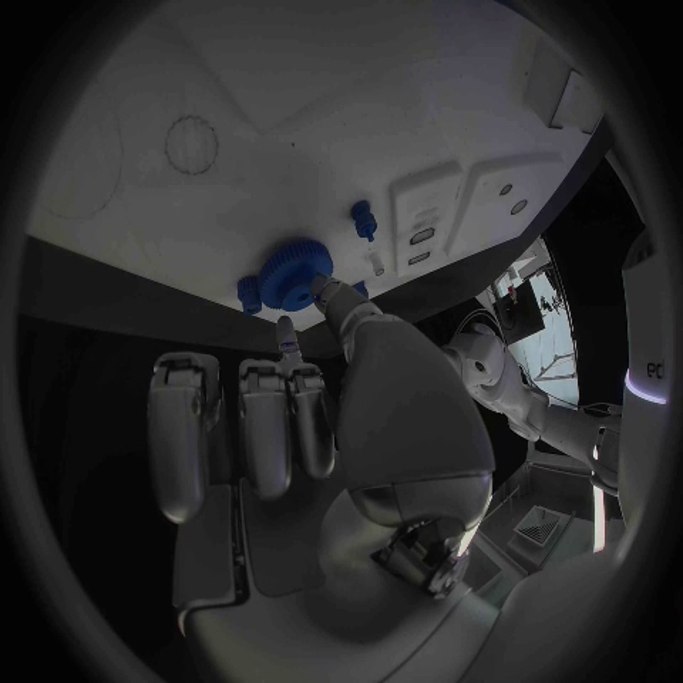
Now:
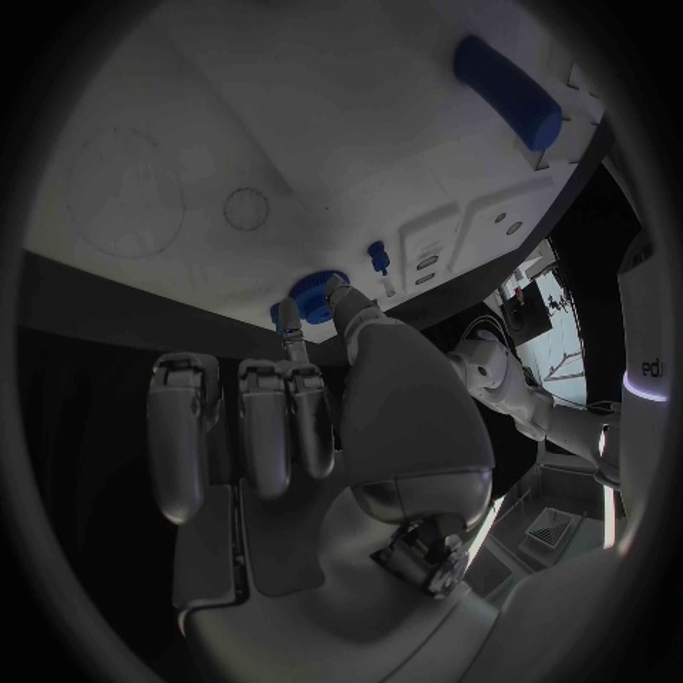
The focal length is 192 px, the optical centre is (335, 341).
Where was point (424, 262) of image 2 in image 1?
[419, 235]
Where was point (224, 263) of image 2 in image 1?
[174, 222]
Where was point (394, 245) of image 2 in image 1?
[383, 209]
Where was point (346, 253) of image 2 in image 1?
[323, 215]
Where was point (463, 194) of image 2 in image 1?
[465, 150]
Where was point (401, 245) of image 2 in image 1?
[392, 209]
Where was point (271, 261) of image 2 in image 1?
[229, 219]
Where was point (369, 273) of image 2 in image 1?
[353, 244]
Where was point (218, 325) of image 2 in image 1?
[181, 304]
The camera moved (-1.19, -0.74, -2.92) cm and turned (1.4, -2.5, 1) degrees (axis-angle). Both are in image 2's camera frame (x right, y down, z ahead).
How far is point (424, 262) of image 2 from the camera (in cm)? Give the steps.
Match in image 1: (419, 235)
Lens distortion: too large to triangulate
Depth by eye: about 17.8 cm
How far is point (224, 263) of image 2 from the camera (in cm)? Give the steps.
Match in image 1: (174, 222)
Lens distortion: too large to triangulate
Depth by eye: about 10.7 cm
